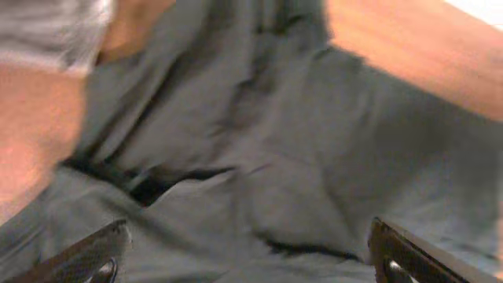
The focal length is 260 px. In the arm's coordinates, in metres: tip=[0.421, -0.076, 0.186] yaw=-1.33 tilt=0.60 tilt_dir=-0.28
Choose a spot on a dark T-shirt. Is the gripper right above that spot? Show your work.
Dark T-shirt: pixel (259, 158)
Going straight down, the gripper lands at: (194, 183)
Error right in the image ≈ 0.076 m
Error up in the image ≈ 0.027 m
Image right, in the arm's axes = (cos(yaw), sin(yaw)) = (cos(-1.33), sin(-1.33)) = (0.238, -0.971)
Image up, in the arm's axes = (-sin(yaw), cos(yaw)) = (0.971, 0.238)
Move = error right × image right + error up × image up = 0.076 × (0.238, -0.971) + 0.027 × (0.971, 0.238) = (0.044, -0.067) m
Goal = tip + move = (0.421, -0.076) + (0.044, -0.067) = (0.465, -0.143) m
Length of the move = √(0.044² + (-0.067)²) = 0.080 m
Lined up (within 0.02 m)? 0.080 ≥ 0.02, so no
